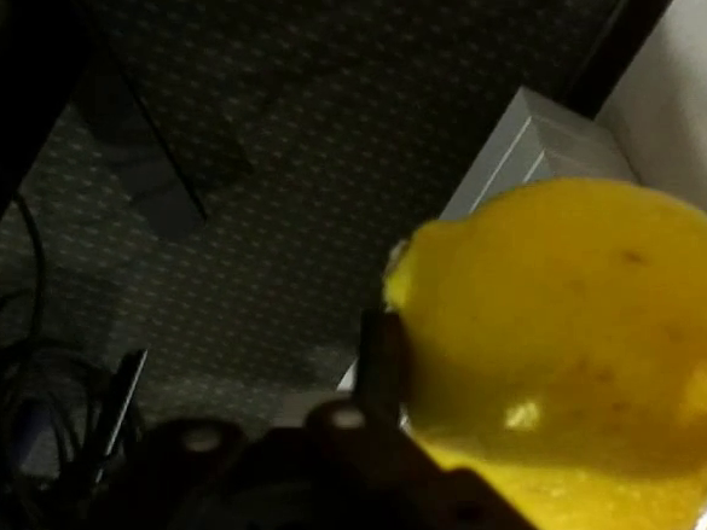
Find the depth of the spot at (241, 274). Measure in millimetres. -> 1382 millimetres
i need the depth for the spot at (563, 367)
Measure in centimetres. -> 13.4 centimetres
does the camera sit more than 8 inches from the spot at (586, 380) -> No
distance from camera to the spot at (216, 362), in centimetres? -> 149.3 centimetres
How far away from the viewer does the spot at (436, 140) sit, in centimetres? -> 124.1 centimetres
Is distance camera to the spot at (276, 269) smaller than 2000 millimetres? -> Yes
